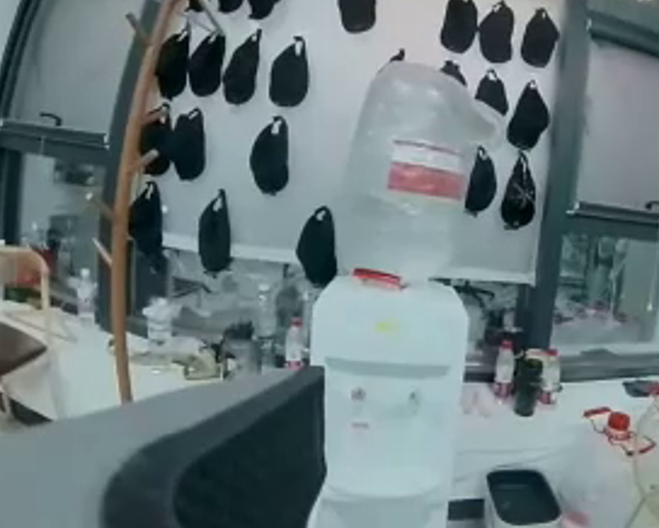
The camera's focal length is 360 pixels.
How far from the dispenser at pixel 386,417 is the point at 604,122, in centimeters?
128.7
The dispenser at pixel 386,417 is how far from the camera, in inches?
30.6
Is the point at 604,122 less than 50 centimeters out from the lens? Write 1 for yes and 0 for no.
0
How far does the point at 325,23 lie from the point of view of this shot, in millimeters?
1266
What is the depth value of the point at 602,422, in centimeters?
83.1
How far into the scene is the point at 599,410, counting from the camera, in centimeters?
88.9
